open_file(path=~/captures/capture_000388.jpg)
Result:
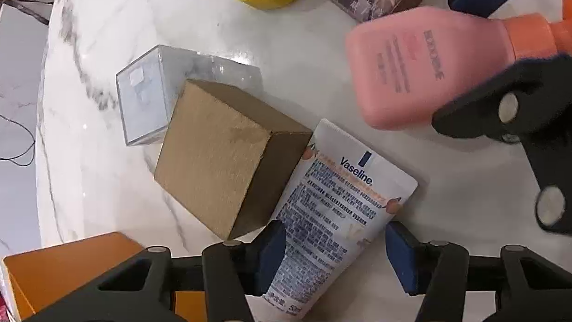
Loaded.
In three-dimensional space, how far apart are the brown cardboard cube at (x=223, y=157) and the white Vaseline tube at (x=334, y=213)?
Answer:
5.6 cm.
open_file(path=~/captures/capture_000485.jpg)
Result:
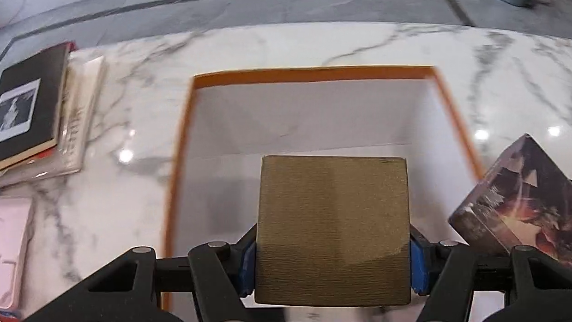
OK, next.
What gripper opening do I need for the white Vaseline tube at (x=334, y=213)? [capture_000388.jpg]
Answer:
4.6 cm.
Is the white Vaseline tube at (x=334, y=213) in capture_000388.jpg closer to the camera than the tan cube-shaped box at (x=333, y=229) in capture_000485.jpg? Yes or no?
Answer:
No.
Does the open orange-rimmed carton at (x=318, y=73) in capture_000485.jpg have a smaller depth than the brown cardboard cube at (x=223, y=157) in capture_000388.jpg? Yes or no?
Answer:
No.
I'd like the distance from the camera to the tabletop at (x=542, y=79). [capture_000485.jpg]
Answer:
48.1 cm.
